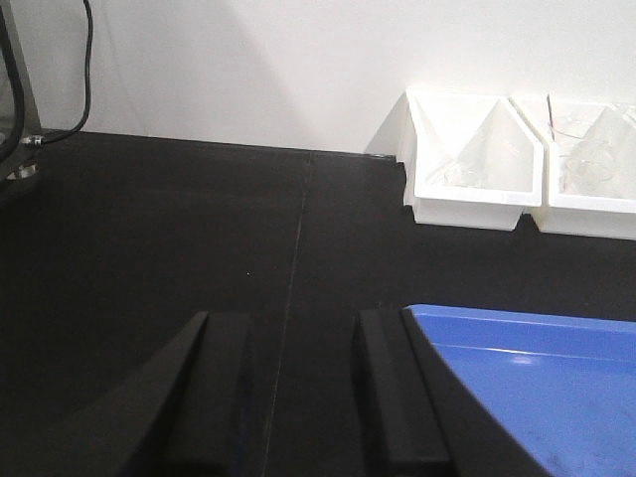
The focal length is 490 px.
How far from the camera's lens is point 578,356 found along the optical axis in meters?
0.464

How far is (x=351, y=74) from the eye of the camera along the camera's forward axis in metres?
0.755

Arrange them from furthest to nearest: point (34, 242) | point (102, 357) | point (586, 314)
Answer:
point (34, 242)
point (586, 314)
point (102, 357)

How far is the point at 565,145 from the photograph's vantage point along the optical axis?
75.0 cm

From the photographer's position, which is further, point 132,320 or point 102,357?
point 132,320

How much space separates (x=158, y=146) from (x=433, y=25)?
18.22 inches

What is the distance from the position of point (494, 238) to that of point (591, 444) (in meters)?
0.286

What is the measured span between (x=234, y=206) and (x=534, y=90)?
19.37 inches

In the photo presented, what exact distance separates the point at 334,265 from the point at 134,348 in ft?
0.758

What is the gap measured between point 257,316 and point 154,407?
42.6 centimetres

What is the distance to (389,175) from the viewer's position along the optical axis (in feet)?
2.487

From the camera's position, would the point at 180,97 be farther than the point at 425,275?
Yes

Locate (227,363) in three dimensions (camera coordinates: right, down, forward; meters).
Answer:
(-0.015, 0.028, 0.094)

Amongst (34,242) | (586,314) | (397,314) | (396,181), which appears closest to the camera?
(397,314)

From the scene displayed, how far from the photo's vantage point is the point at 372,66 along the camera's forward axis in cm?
74.9

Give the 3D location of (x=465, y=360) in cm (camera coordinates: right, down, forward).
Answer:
(14.7, 13.1, 45.5)

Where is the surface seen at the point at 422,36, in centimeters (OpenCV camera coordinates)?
(17.1, -26.6, 72.3)

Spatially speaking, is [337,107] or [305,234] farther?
[337,107]

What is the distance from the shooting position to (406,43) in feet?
2.390

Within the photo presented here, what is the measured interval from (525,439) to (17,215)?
1.987ft

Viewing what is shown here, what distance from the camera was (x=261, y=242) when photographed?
1.962 feet

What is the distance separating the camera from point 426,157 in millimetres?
628

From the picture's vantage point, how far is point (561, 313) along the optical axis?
52.1 centimetres
